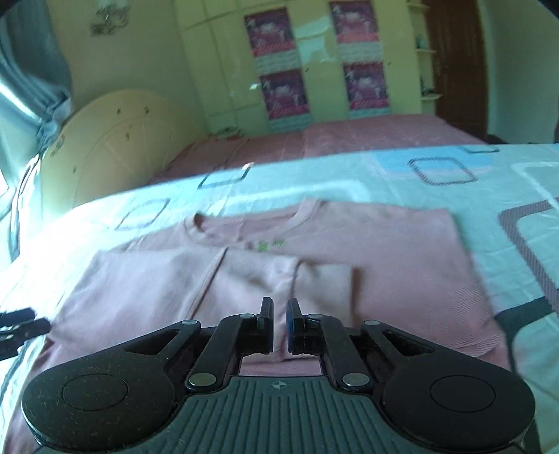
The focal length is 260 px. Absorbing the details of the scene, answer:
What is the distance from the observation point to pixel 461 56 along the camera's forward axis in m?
1.83

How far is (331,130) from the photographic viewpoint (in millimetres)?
1501

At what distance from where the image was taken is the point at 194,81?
204.4 centimetres

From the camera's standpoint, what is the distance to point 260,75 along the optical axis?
6.544 ft

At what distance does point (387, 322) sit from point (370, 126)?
5.150 feet

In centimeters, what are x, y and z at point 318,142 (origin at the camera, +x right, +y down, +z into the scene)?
(20.6, -53.7, 133.0)

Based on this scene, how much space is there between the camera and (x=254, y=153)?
1581mm

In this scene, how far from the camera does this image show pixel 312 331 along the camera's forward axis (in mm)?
94

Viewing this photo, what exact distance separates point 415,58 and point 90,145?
2.56 m

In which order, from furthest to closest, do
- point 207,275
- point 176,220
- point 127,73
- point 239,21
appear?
1. point 239,21
2. point 127,73
3. point 176,220
4. point 207,275

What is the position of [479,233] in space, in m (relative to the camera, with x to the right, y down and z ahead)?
(0.242, -0.011, 0.249)

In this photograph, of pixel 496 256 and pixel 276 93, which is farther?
pixel 276 93

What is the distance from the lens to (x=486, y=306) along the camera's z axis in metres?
0.17

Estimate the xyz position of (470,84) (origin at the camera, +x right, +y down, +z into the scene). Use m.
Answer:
(2.225, -1.843, 2.008)

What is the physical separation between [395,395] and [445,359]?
0.074 feet

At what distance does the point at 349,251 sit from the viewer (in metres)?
0.27

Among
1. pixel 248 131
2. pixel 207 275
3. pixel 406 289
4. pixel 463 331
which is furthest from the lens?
pixel 248 131

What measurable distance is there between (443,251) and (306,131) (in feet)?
5.17

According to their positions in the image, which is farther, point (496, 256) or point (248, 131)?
point (248, 131)

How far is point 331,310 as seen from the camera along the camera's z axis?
21.3 cm

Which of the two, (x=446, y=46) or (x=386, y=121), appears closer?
(x=386, y=121)

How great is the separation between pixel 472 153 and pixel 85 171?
1.40 m

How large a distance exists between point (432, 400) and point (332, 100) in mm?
2455
